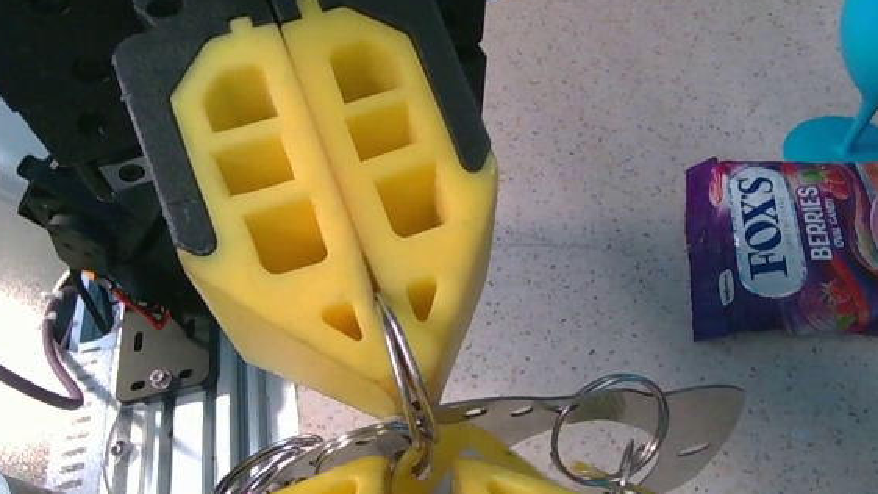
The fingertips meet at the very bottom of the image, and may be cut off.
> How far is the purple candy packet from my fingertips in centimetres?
35.5 centimetres
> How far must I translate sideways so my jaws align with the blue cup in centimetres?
23.6 centimetres to the right
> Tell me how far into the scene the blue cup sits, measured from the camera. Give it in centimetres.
31.2 centimetres
